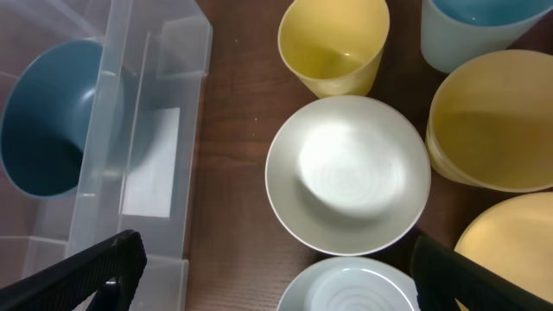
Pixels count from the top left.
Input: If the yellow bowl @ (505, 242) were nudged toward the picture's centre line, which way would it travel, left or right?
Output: left
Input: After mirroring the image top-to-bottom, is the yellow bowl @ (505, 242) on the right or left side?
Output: right
